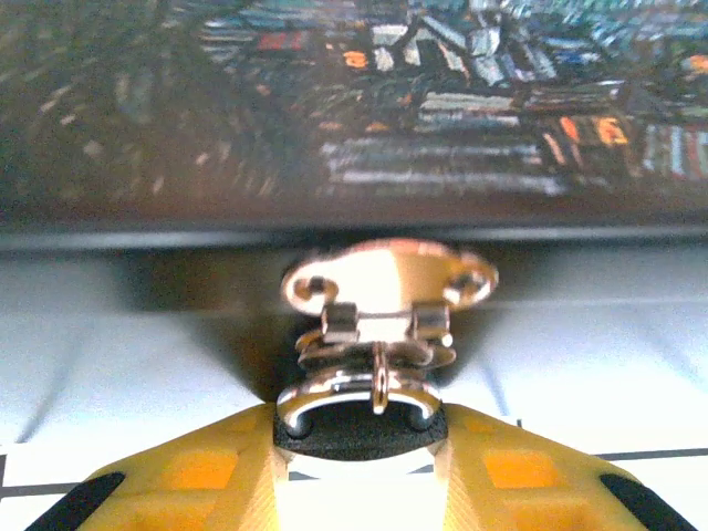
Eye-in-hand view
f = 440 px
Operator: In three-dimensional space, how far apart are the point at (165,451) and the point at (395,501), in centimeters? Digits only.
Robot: 12.5
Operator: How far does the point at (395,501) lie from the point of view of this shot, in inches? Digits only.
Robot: 6.6
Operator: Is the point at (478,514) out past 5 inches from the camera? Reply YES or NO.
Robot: NO
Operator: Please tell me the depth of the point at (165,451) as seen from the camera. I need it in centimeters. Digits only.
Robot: 7.0
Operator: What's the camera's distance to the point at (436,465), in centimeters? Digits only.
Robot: 8.1
